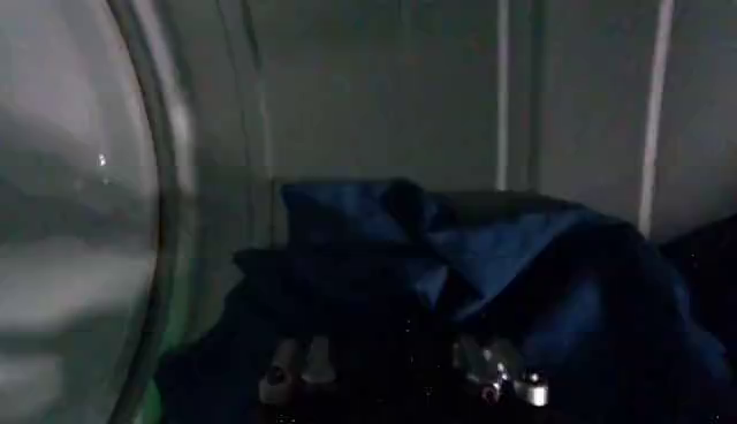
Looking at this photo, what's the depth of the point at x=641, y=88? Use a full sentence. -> The point at x=641, y=88 appears at a camera distance of 21.1 cm.
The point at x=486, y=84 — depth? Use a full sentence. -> The depth at the point at x=486, y=84 is 20.8 cm.
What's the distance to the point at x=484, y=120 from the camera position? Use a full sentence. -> The depth at the point at x=484, y=120 is 21.4 cm.
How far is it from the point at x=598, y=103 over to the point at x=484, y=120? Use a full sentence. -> The point at x=598, y=103 and the point at x=484, y=120 are 6.5 cm apart.
